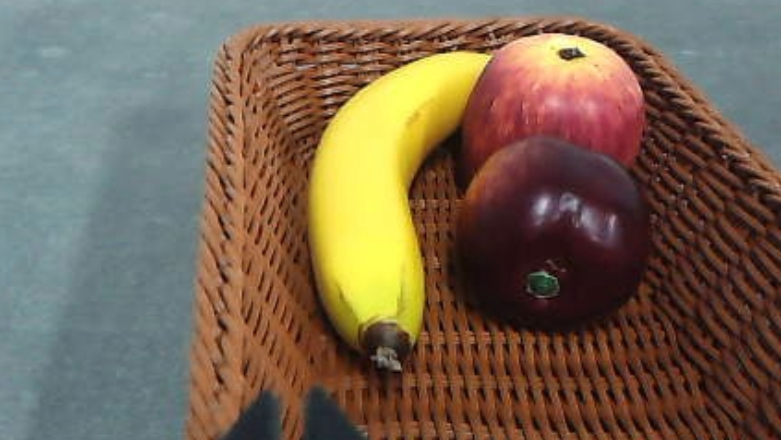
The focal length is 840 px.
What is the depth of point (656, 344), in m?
0.290
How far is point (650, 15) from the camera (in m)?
0.591
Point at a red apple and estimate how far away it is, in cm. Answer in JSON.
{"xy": [547, 84], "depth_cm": 31.8}
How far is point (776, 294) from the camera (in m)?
0.260
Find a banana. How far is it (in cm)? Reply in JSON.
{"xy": [372, 152], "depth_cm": 31.7}
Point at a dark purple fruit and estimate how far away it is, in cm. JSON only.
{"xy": [551, 230], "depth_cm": 26.7}
